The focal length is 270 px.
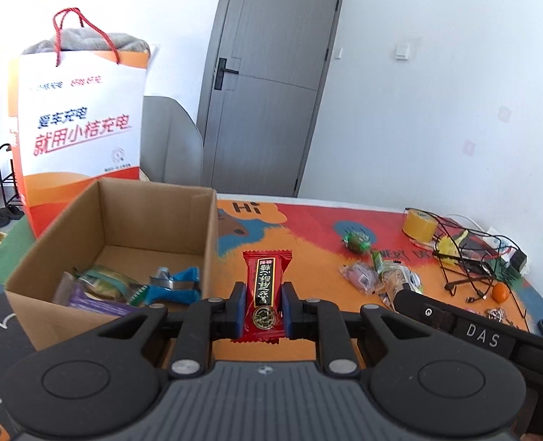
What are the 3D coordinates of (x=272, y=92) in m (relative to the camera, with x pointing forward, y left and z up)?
(1.767, -0.012, 0.919)

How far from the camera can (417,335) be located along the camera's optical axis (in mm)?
74

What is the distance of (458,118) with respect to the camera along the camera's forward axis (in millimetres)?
783

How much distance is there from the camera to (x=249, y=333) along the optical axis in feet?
0.405

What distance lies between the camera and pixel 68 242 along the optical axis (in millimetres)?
212

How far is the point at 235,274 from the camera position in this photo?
0.341m

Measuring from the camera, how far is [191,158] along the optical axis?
35.10 inches

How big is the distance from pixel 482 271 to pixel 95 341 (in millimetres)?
682

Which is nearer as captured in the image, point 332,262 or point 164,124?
point 332,262

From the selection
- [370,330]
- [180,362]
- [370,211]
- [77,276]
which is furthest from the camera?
[370,211]

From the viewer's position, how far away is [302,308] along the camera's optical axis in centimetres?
10.9

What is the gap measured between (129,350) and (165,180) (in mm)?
916

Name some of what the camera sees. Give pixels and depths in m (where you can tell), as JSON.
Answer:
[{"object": "small orange", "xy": [500, 292]}, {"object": "red snack packet", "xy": [266, 290], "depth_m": 0.137}, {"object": "white-and-orange paper bag", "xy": [80, 128], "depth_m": 0.280}, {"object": "colourful mat", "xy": [303, 228], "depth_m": 0.490}, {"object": "yellow tape roll", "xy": [419, 225], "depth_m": 0.537}, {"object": "open cardboard box", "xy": [210, 232], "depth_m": 0.230}]

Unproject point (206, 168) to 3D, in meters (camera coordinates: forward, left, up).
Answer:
(1.930, 0.483, 0.386)

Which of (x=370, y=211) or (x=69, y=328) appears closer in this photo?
(x=69, y=328)

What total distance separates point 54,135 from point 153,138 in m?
0.616

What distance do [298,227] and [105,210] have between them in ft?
1.068

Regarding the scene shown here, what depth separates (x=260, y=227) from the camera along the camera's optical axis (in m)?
0.462
